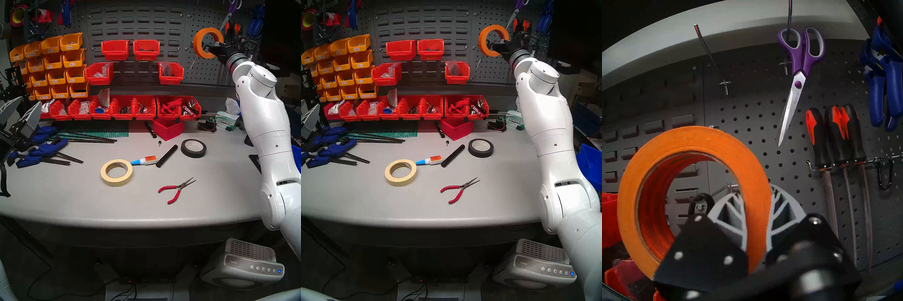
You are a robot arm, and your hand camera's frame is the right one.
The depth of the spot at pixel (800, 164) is 267 mm.
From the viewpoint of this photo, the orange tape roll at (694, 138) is 96 mm away.
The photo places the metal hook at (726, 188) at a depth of 275 mm.
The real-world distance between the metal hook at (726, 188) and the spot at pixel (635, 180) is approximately 193 mm.
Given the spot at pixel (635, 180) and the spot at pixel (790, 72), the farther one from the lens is the spot at pixel (790, 72).
